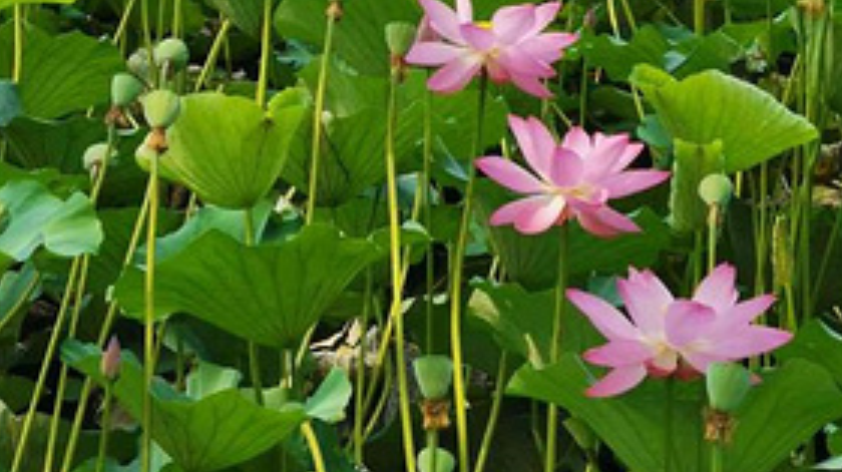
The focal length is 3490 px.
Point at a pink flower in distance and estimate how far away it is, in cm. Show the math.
Pixel: (672, 329)
Endpoints: (584, 353), (786, 332)
Size in pixels = sqrt((786 - 584)^2 + (353 - 332)^2) = 203 px
Real size: about 20.9 cm
Depth = focal length * real size / size in pixels = 3490 * 20.9 / 203 = 359.3 cm
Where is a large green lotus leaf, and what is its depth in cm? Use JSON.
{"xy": [684, 425], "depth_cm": 376.4}
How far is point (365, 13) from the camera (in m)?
5.168
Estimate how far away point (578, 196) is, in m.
3.911
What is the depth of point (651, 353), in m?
3.601
